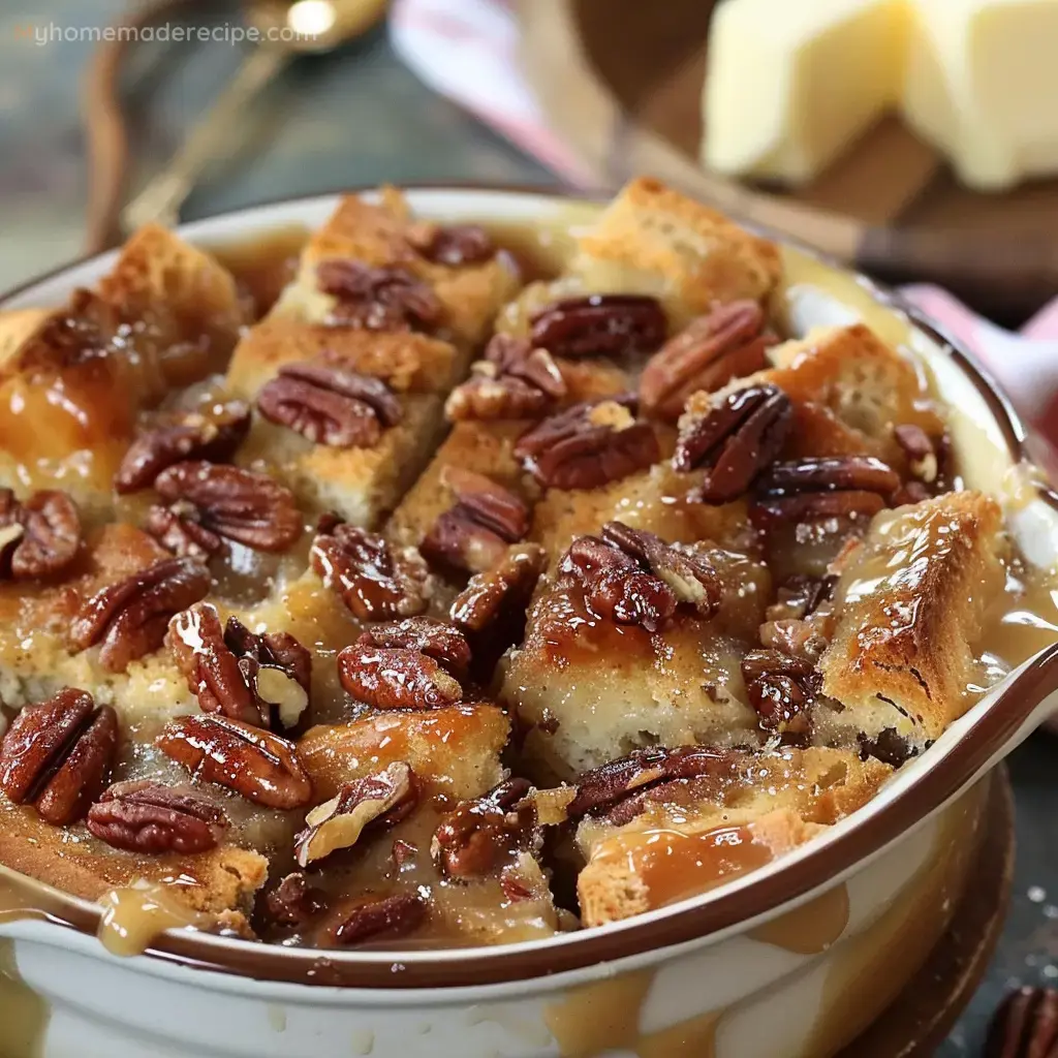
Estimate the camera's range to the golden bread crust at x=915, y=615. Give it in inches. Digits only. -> 14
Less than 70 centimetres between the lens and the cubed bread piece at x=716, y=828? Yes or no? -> yes
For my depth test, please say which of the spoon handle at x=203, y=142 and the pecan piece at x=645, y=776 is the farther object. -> spoon handle
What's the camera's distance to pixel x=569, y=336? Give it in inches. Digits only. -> 18
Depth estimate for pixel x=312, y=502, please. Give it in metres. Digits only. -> 0.43
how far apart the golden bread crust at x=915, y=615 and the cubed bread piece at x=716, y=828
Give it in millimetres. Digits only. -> 57
